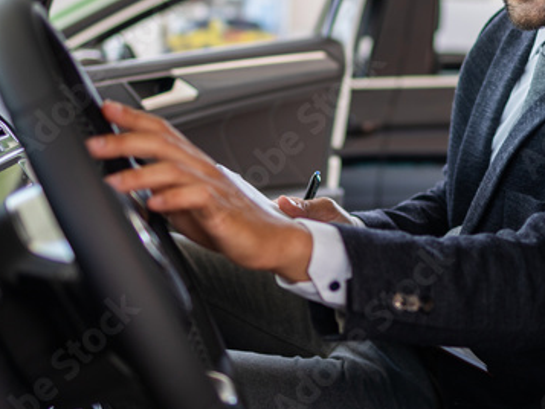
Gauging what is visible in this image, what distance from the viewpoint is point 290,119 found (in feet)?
10.1

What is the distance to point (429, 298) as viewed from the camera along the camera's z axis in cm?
122

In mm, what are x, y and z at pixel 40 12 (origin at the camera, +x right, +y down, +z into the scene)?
(-178, -149, 954)

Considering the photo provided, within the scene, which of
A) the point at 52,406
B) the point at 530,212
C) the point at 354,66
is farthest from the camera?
the point at 354,66

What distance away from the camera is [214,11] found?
17.6 feet

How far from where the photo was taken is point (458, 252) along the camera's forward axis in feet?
4.12

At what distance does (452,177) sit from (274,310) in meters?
0.38

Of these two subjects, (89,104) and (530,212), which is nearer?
(89,104)

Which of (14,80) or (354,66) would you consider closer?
(14,80)

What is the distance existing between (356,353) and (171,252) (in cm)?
75

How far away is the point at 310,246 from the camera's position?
44.1 inches

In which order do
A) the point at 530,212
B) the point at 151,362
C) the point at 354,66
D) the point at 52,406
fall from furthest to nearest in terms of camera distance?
1. the point at 354,66
2. the point at 530,212
3. the point at 52,406
4. the point at 151,362

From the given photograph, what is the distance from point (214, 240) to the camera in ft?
3.45

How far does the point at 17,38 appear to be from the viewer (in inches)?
35.1

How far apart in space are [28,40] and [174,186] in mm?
169

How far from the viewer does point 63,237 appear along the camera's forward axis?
3.04 ft

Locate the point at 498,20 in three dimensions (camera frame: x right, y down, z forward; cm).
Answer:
(40, -33, 209)

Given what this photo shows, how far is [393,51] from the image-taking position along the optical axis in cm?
438

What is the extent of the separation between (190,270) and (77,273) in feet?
0.82

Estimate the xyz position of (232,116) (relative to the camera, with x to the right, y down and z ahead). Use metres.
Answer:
(-0.09, -0.21, 2.93)

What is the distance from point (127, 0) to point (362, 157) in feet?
3.68

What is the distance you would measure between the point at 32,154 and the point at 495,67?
127 cm

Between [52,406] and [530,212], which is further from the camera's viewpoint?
[530,212]
